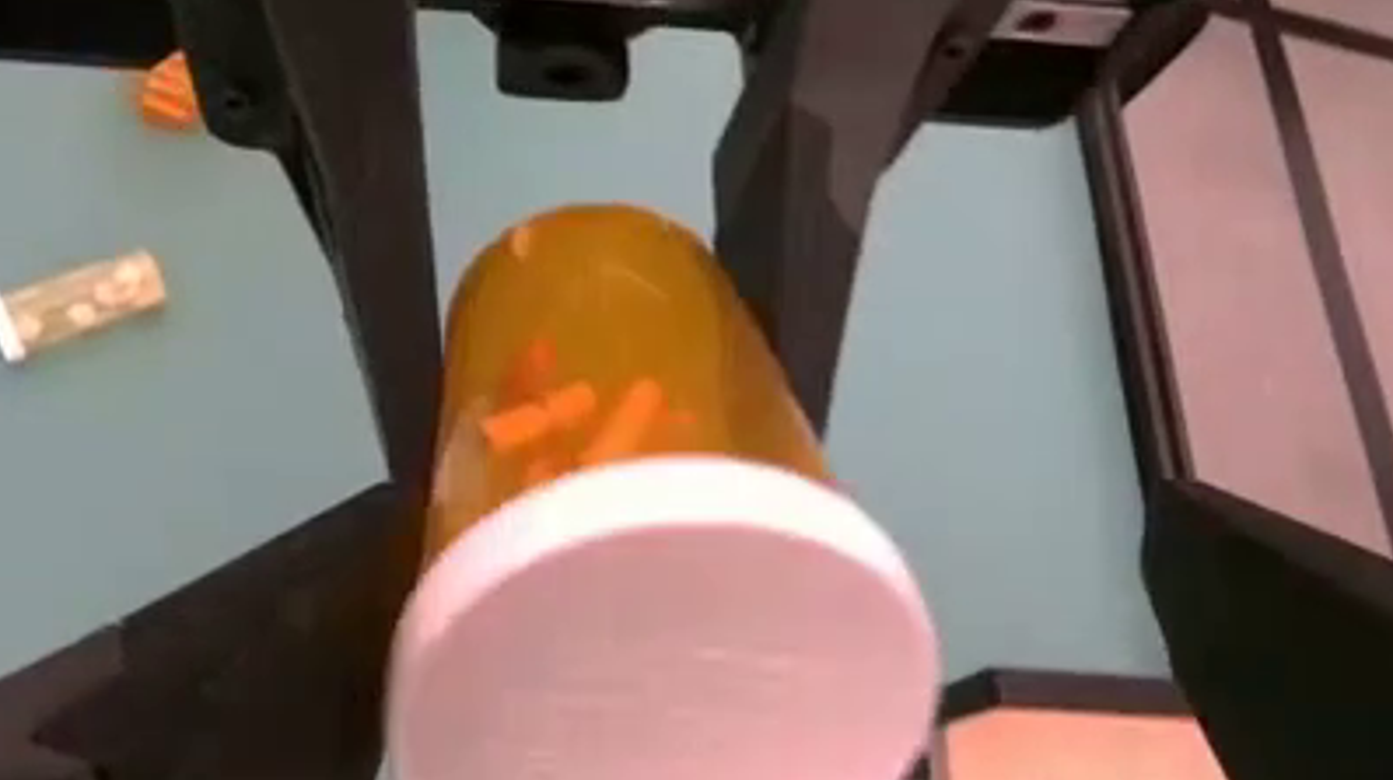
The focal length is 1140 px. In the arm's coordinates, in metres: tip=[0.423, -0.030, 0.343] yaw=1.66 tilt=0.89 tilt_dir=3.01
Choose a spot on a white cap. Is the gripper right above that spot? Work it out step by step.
White cap: pixel (663, 669)
Going straight down, the gripper lands at: (783, 523)
Gap right in the image ≈ -0.017 m
Gap up in the image ≈ -0.019 m
Image right, in the arm's axes = (cos(yaw), sin(yaw)) = (cos(1.66), sin(1.66)) = (-0.089, 0.996)
Image up, in the arm's axes = (-sin(yaw), cos(yaw)) = (-0.996, -0.089)
Move = gap right × image right + gap up × image up = -0.017 × (-0.089, 0.996) + (-0.019) × (-0.996, -0.089) = (0.020, -0.015) m
Target = tip + move = (0.423, -0.030) + (0.020, -0.015) = (0.443, -0.045) m
Distance to move = √(0.020² + (-0.015)²) = 0.025 m
Lined up (within 0.02 m)? 0.025 ≥ 0.02, so no
